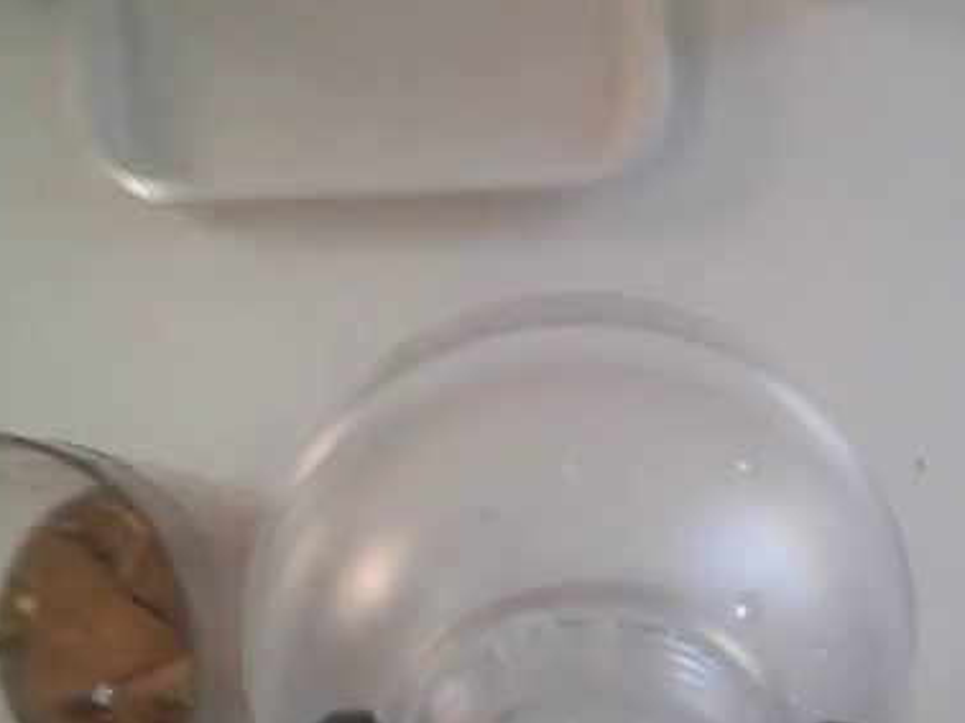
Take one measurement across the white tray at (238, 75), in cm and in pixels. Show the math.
Actual size ≈ 17.8 cm
Edge pixels: (77, 77), (667, 77)
Size in the image = 667 − 77 = 590 px
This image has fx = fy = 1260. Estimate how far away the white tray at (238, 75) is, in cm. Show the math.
Depth = focal length × actual size / size in the image = 1260 × 17.8 / 590 = 38.0 cm
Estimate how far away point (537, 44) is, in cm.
37.2
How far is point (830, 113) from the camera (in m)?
0.367
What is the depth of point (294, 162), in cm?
37.8
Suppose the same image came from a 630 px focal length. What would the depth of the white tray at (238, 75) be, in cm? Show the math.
Depth = focal length × actual size / size in the image = 630 × 17.8 / 590 = 19.0 cm
